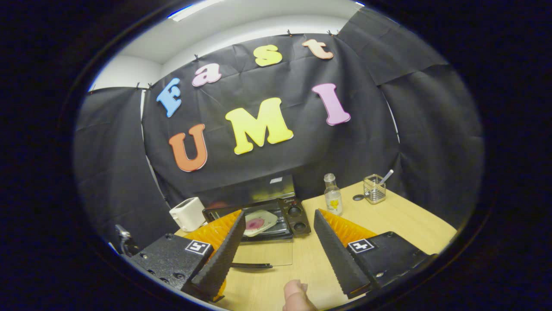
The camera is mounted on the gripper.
Would the point at [301, 83] be farther from the viewpoint than the point at [189, 237]? Answer yes or no.

yes

Checking: how far is the point at [211, 183] from my camera right now? Reply in plain English.

The point at [211, 183] is at a depth of 77.9 centimetres.

How much is the distance from the point at [211, 183] to the point at [301, 83]? Reply in plain English.

Measured point to point, the point at [211, 183] and the point at [301, 83] are 88.1 centimetres apart.

Range to the point at [203, 77]? Reply in plain English.

The point at [203, 77] lies at roughly 71.0 centimetres from the camera.

What is the distance between the camera and the point at [334, 71]? Reply in plain English.

The distance from the camera to the point at [334, 71] is 67.9 centimetres.

